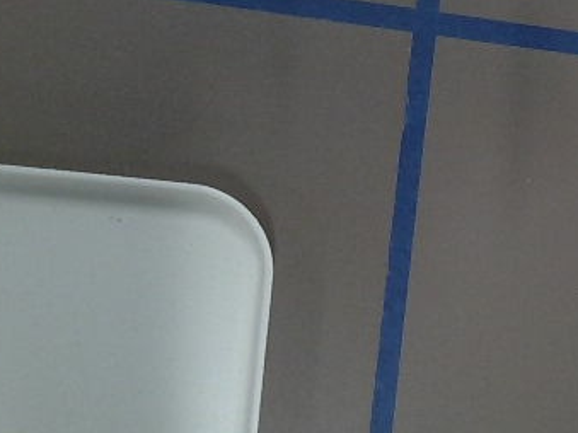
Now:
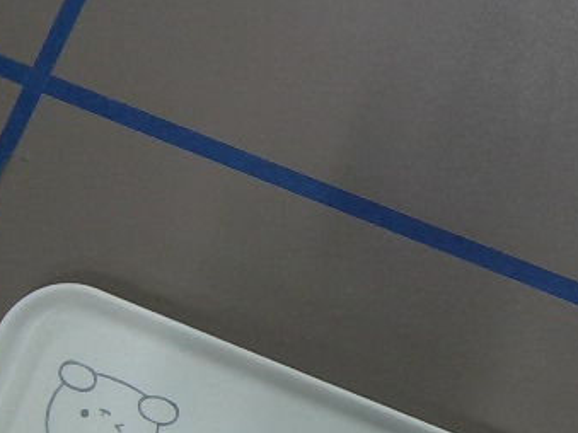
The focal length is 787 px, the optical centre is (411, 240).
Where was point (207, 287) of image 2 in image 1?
out of view
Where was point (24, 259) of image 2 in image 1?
out of view
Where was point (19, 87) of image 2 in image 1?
out of view
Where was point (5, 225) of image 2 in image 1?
out of view
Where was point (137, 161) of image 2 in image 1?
out of view
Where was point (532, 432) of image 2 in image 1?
[131, 147]
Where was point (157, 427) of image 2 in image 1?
out of view
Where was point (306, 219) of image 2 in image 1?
out of view
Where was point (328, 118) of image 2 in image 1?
out of view
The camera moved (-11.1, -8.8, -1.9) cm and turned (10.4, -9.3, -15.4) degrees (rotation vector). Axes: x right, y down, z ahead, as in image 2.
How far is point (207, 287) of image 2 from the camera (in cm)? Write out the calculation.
Same point in image 1: out of view, so can't triangulate
Depth by eye ≈ 37.2 cm
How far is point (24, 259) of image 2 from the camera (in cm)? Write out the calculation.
Same point in image 1: out of view, so can't triangulate
Depth by eye ≈ 37.5 cm
